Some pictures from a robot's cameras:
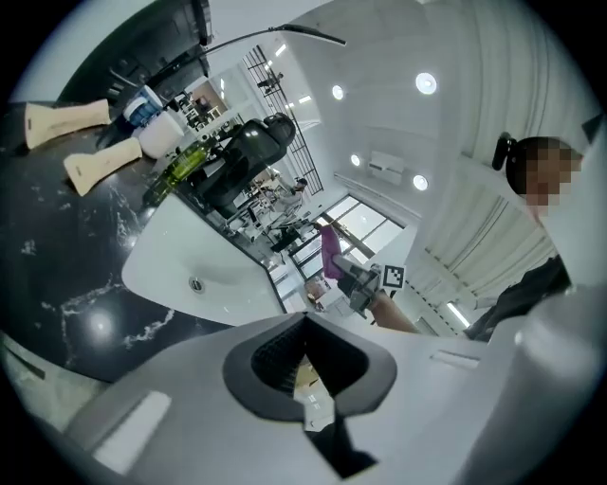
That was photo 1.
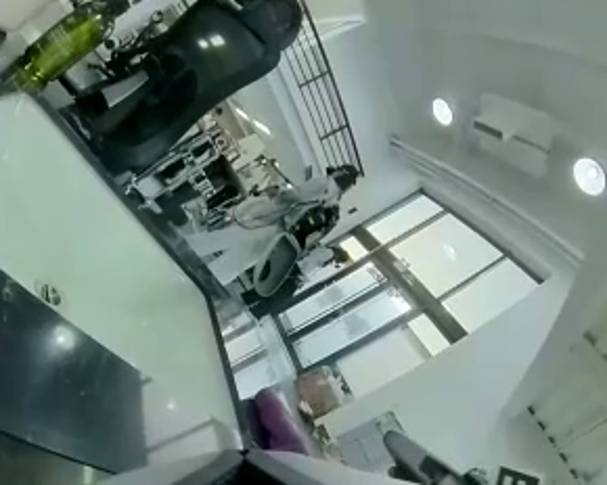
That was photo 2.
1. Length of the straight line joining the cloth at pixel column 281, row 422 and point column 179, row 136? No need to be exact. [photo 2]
Around 86 centimeters.
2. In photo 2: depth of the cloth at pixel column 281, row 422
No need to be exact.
Around 41 centimeters.
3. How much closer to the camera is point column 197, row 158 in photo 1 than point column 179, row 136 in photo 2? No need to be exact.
64 centimeters.
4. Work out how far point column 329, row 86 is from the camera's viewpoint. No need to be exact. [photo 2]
Around 602 centimeters.
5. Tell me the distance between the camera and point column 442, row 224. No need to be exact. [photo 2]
Around 642 centimeters.
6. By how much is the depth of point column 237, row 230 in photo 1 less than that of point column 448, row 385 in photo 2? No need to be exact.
333 centimeters.
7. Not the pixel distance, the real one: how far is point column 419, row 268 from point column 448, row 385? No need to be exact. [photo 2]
Around 246 centimeters.
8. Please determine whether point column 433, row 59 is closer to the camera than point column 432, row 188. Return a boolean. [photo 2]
True
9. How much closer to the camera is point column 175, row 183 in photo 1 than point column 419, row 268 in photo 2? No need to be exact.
558 centimeters.
